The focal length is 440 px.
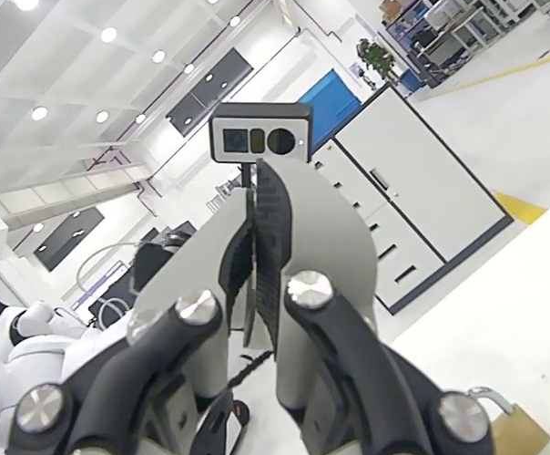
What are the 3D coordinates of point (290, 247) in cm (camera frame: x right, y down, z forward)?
(0.5, 0.4, 9.8)

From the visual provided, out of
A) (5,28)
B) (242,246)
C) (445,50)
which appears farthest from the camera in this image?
(445,50)

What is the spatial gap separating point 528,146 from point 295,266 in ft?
10.033

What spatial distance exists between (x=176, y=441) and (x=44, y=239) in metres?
6.715

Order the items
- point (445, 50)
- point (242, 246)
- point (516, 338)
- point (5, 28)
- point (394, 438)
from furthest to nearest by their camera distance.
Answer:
1. point (445, 50)
2. point (5, 28)
3. point (516, 338)
4. point (242, 246)
5. point (394, 438)

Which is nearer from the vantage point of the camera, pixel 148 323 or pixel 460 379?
pixel 148 323

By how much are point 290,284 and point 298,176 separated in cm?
3.2

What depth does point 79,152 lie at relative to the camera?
6171 mm

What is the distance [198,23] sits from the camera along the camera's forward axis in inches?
241.05

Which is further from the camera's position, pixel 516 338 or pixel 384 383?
pixel 516 338

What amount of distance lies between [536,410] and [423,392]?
0.328 m

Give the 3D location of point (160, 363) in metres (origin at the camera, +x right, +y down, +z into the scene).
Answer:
(-0.019, 0.023, 0.075)

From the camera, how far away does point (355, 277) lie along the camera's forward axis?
0.096 m

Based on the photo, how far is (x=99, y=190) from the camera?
6.209 metres

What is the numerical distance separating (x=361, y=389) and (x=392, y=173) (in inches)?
83.79

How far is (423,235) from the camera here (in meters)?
2.169

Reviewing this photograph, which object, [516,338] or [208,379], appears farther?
[516,338]

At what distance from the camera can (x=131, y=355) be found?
7.6 cm

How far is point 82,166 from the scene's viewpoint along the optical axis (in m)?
6.397

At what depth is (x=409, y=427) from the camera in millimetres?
69

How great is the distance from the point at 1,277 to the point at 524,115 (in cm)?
558.4

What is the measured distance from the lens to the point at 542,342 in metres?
0.389

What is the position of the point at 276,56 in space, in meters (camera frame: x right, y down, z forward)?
(0.097, -2.566, 6.317)
